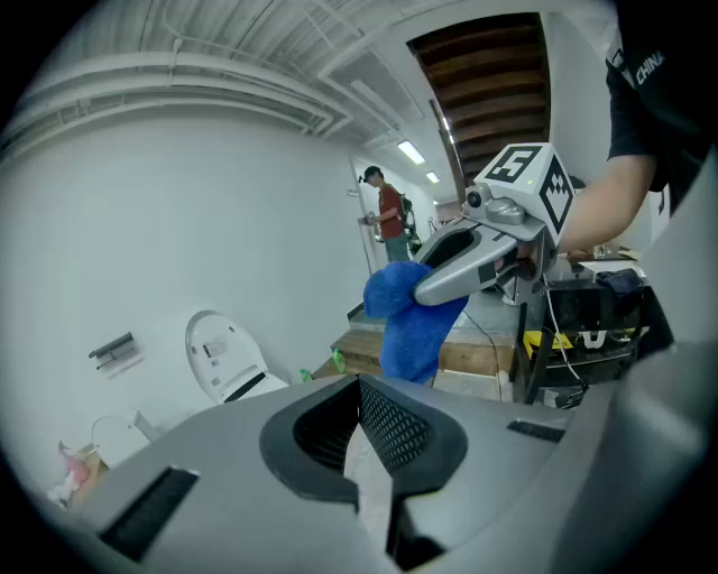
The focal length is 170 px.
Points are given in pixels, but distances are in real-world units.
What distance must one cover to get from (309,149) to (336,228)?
1.006 m

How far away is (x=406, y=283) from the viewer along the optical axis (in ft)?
0.502

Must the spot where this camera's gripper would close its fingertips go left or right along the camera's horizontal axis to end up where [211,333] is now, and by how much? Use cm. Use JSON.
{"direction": "left", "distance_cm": 91.7}

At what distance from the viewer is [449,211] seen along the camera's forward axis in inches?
177.14

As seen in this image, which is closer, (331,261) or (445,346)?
(445,346)

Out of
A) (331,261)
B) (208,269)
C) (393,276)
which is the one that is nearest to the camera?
(393,276)

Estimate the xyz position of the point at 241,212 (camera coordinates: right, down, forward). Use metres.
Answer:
(-0.903, -0.591, 1.095)

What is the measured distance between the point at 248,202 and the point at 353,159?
182.8cm

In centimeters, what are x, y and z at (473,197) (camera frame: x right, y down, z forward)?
(11.9, -9.4, 14.2)

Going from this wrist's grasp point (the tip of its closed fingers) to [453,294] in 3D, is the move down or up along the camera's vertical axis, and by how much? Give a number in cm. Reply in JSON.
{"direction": "up", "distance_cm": 4.8}

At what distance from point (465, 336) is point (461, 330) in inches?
3.81

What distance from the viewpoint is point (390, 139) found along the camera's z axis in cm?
224.5

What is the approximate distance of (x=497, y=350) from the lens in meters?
0.923

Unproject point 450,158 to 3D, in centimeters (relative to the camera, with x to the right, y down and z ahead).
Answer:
(147.8, -209.6, 212.9)

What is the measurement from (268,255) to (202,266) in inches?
19.83

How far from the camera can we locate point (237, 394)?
77.7cm

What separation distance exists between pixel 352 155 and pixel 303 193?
133.1 cm

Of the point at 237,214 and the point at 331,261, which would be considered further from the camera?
the point at 331,261

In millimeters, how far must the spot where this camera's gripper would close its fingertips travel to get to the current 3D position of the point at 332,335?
1710

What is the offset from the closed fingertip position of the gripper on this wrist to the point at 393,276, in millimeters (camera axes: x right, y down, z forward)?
(24, -65, 44)

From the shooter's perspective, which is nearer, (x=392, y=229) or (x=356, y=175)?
(x=392, y=229)

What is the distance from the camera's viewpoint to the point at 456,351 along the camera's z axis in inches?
43.91

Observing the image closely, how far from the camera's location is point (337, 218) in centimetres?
189.1

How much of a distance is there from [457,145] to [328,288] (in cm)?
264.3

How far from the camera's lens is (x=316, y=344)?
1569mm

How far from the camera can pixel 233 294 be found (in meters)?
1.039

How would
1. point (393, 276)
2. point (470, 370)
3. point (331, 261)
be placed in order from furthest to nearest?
1. point (331, 261)
2. point (470, 370)
3. point (393, 276)
